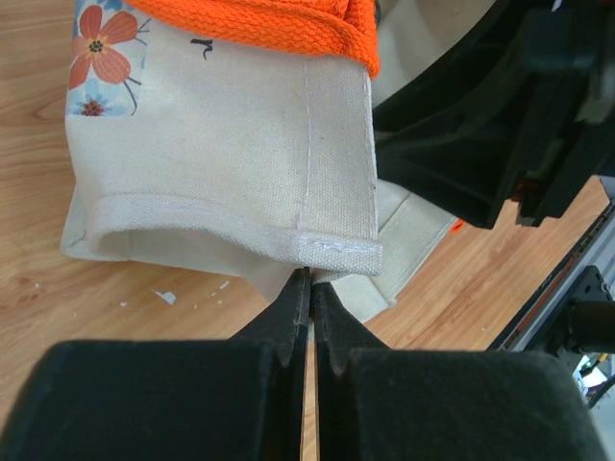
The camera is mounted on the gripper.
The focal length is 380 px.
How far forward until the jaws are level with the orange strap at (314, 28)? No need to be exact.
About 5 centimeters, forward only.
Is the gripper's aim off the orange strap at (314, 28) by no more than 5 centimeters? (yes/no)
No.
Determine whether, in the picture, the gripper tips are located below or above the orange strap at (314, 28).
In the picture, the gripper tips are below the orange strap at (314, 28).
